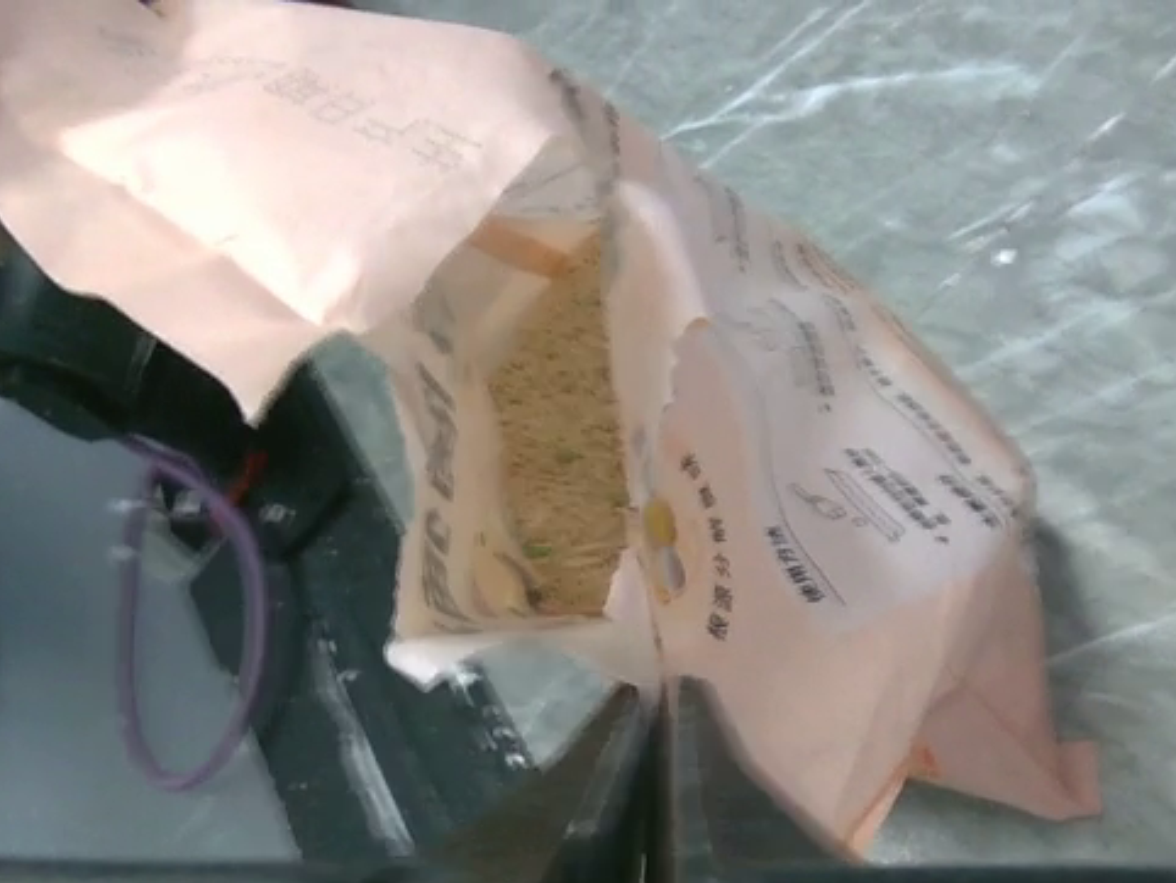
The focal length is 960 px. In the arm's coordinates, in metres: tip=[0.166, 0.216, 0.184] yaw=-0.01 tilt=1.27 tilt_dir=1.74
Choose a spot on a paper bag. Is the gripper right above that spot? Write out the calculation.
Paper bag: at (269, 176)
Spot straight below the gripper: (969, 810)
Error right in the image ≈ -0.017 m
Error up in the image ≈ 0.055 m
Image right, in the arm's axes = (cos(yaw), sin(yaw)) = (cos(-0.01), sin(-0.01)) = (1.000, -0.010)
Image up, in the arm's axes = (-sin(yaw), cos(yaw)) = (0.010, 1.000)
Move = error right * image right + error up * image up = -0.017 * (1.000, -0.010) + 0.055 * (0.010, 1.000) = (-0.016, 0.055) m
Goal = tip + move = (0.166, 0.216) + (-0.016, 0.055) = (0.150, 0.271) m
Length of the move = sqrt((-0.016)^2 + 0.055^2) = 0.057 m
Lined up (within 0.02 m)? 0.057 >= 0.02, so no
